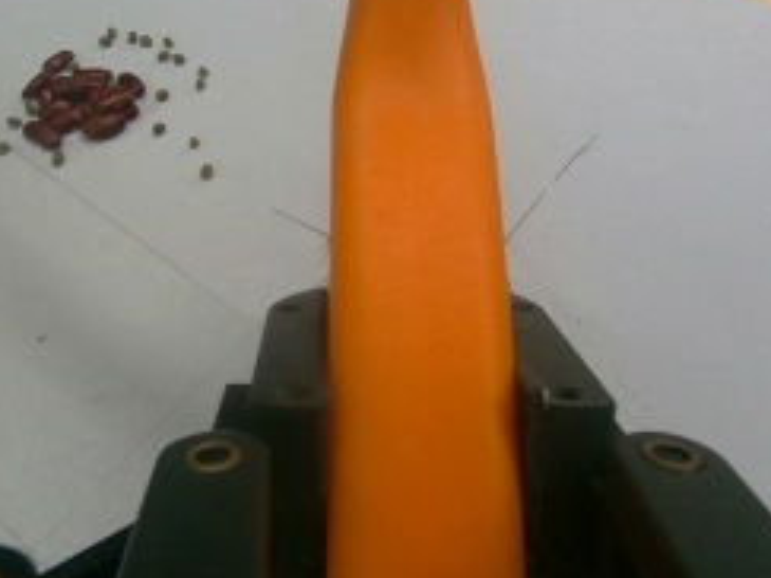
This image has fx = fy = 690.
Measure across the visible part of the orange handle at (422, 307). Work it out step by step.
True size ≈ 2.2 cm
Edges: (331, 311), (506, 305)
Apparent size = √((506 − 331)² + (311 − 305)²) = 175 px
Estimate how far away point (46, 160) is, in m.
0.260
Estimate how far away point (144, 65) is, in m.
0.292
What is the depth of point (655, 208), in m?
0.265
